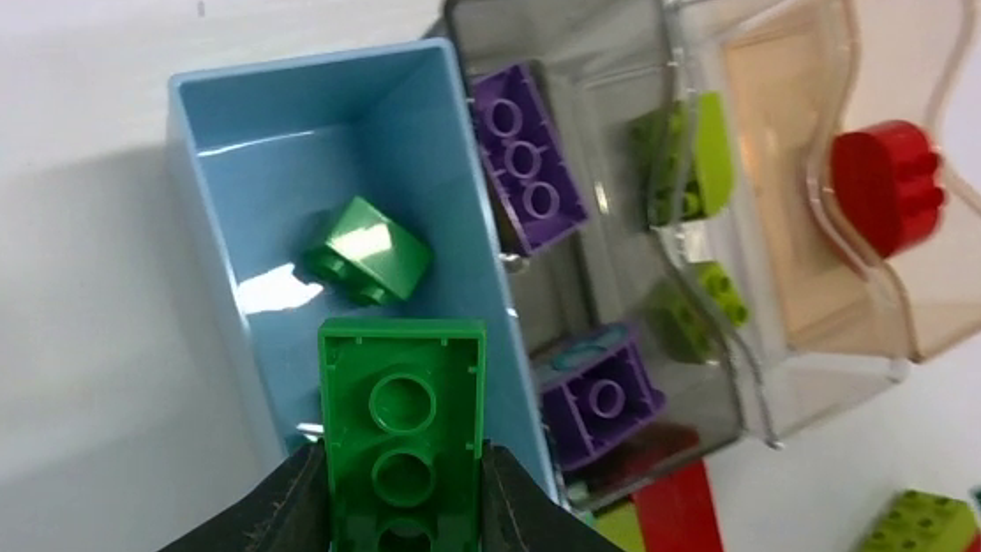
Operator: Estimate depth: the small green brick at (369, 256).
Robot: About 21.5 cm
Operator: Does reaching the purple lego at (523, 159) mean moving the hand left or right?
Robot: Right
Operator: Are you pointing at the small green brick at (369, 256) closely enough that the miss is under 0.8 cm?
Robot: Nope
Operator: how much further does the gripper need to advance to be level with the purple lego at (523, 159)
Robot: About 14.0 cm
